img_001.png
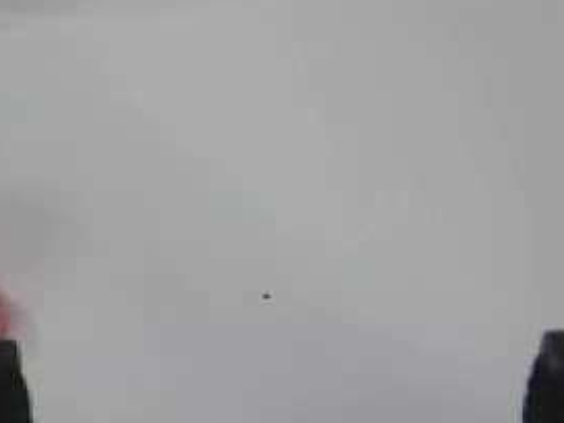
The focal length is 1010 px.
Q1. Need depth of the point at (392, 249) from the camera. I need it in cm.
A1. Along the camera's viewing axis, the point at (392, 249) is 36.1 cm out.

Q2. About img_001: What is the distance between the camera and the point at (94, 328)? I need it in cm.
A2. In camera coordinates, the point at (94, 328) has a depth of 36.2 cm.

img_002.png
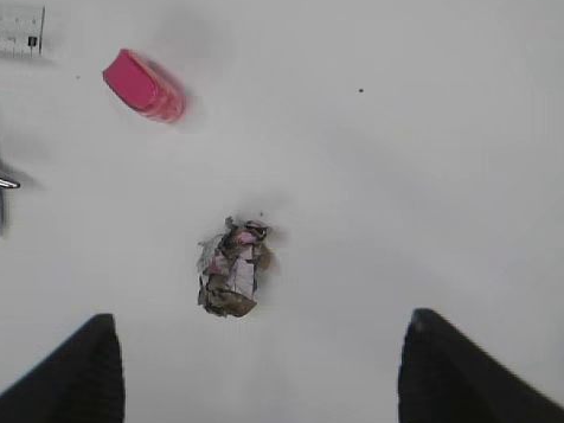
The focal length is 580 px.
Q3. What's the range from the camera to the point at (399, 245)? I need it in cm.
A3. In this image, the depth of the point at (399, 245) is roughly 29.5 cm.

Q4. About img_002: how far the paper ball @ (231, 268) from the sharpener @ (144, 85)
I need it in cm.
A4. The real-world distance between the paper ball @ (231, 268) and the sharpener @ (144, 85) is approximately 9.7 cm.

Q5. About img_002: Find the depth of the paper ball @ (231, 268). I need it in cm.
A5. In camera coordinates, the paper ball @ (231, 268) has a depth of 28.6 cm.

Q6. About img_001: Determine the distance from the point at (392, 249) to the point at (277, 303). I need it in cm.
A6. The point at (277, 303) lies at a distance from the point at (392, 249) of about 4.5 cm.

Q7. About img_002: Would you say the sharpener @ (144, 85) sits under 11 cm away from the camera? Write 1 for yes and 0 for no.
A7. 0

